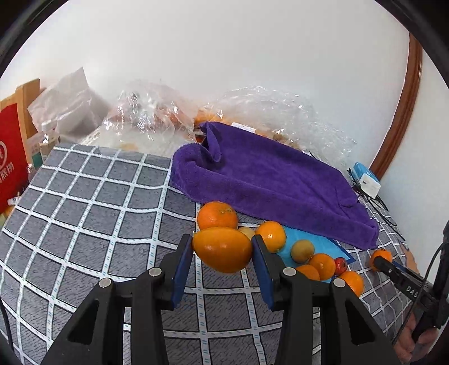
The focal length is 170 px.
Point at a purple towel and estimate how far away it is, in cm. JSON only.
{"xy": [265, 179], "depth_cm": 27.8}
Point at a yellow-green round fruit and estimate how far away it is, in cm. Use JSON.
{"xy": [303, 250], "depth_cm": 16.6}
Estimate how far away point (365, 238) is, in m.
0.21
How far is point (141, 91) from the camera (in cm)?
27.7
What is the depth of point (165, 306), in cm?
6.2
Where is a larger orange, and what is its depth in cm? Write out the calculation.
Location: (223, 248)
Endpoints: (194, 250), (252, 250)
Apparent size = 252 - 194 = 58 px
True size: about 3.6 cm
Depth = focal length * true size / apparent size = 170 * 3.6 / 58 = 10.6 cm
